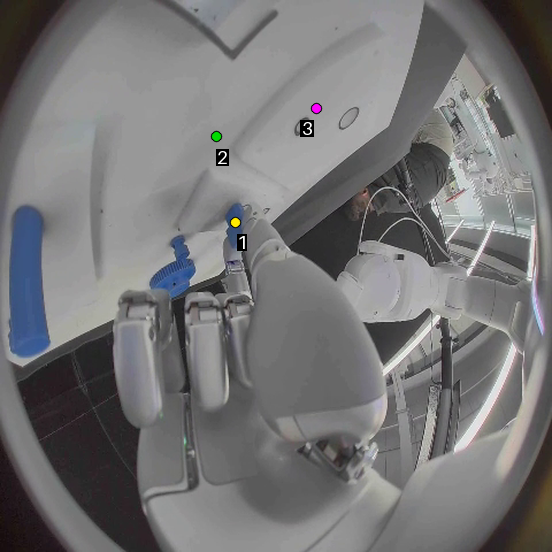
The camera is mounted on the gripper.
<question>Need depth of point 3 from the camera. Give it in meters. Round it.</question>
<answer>0.07</answer>
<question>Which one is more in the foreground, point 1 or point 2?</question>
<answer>point 2</answer>
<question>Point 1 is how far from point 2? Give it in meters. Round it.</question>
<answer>0.07</answer>
